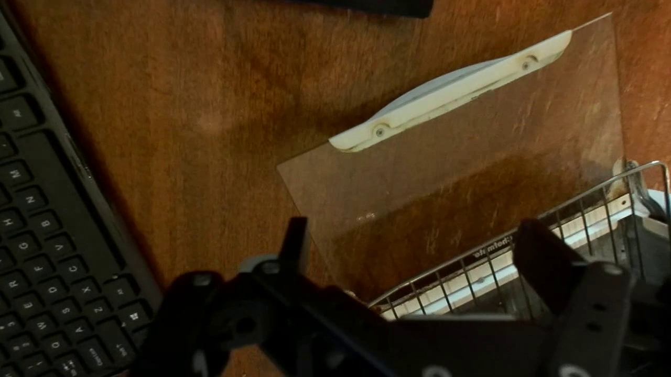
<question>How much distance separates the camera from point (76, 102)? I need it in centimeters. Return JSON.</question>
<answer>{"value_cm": 26.7}</answer>
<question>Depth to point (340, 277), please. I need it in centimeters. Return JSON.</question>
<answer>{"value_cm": 35.3}</answer>
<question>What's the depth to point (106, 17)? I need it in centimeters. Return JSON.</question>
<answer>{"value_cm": 25.6}</answer>
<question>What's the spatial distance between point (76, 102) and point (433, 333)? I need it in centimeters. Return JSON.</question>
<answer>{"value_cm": 28.6}</answer>
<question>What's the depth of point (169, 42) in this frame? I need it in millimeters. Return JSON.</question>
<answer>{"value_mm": 268}</answer>
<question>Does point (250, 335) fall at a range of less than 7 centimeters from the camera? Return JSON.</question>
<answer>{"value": false}</answer>
